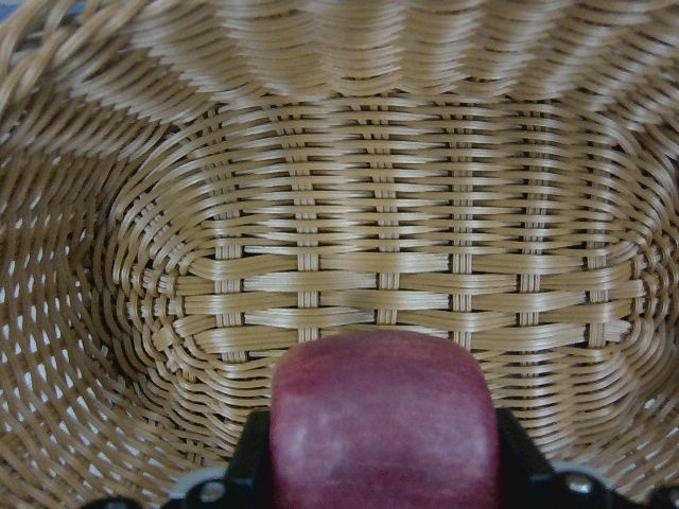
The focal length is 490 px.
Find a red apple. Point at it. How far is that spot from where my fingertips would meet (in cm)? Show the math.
Where the fingertips would meet: pixel (377, 432), depth: about 16.0 cm
Red apple: pixel (383, 416), depth: about 13.0 cm
Ahead = object depth - fingertip depth = 13.0 - 16.0 = -3.0 cm
Right of the fingertips: about -0.1 cm
Down from the fingertips: about -1.5 cm
Straight-line distance = sqrt(ahead^2 + right^2 + down^2) = sqrt((-3.0)^2 + (-0.1)^2 + (-1.5)^2) = 3.4 cm
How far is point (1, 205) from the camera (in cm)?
15.7
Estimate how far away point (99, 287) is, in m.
0.207
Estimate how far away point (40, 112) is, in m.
0.146
